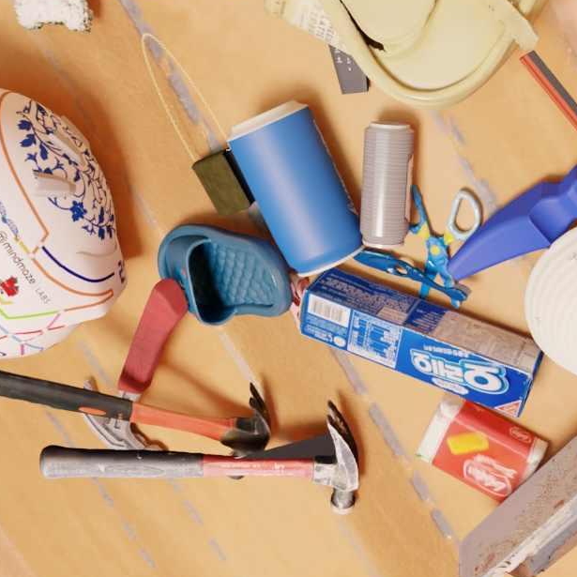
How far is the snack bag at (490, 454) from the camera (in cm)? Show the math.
Opposite edges: (431, 417), (533, 473)
Physical size across the view ≈ 11.4 cm
Size in pixels = √((533 − 431)² + (473 − 417)²) = 116 px
Focal length ≈ 860 px
Depth = focal length × physical size / size in pixels = 860 × 11.4 / 116 = 84.5 cm
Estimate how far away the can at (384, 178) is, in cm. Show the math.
Opposite edges: (390, 123), (384, 249)
Physical size across the view ≈ 11.1 cm
Size in pixels = √((390 − 384)² + (249 − 123)²) = 126 px
Depth = focal length × physical size / size in pixels = 860 × 11.1 / 126 = 75.8 cm
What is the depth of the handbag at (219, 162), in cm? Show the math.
Opposite edges: (148, 32), (236, 213)
Physical size across the view ≈ 18.8 cm
Size in pixels = √((236 − 148)² + (213 − 32)²) = 201 px
Depth = focal length × physical size / size in pixels = 860 × 18.8 / 201 = 80.4 cm
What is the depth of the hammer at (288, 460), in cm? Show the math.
Opposite edges: (42, 450), (358, 488)
Physical size across the view ≈ 33.2 cm
Size in pixels = √((358 − 42)² + (488 − 450)²) = 318 px
Depth = focal length × physical size / size in pixels = 860 × 33.2 / 318 = 89.8 cm
